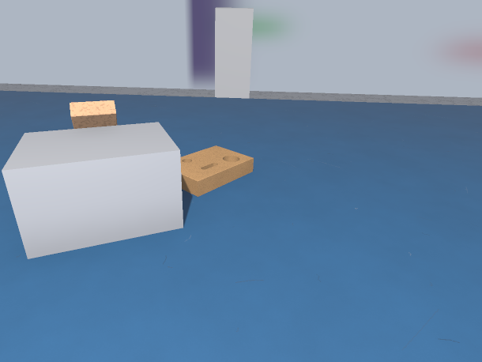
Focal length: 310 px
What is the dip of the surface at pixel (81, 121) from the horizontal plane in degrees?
~56 deg
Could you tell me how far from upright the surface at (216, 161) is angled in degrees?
~85 deg
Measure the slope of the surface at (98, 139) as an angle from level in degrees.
~0 deg
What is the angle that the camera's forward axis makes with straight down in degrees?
~64 deg
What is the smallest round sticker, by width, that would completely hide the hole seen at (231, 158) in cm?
~2.2 centimeters
